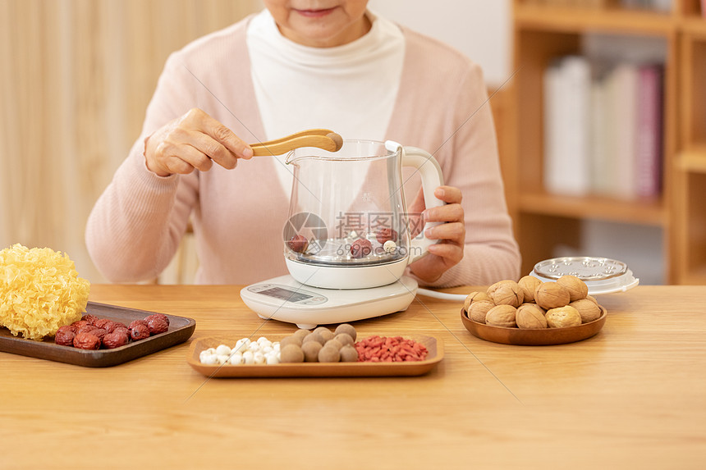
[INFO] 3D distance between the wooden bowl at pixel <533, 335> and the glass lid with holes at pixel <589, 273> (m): 0.20
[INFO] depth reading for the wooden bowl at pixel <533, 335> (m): 1.35
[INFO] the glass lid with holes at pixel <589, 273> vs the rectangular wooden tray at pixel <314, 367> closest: rectangular wooden tray
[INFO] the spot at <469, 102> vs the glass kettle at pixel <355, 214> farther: spot at <469, 102>
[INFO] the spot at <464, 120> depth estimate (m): 1.90
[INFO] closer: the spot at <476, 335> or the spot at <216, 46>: spot at <476, 335>
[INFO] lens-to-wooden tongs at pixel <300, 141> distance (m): 1.45
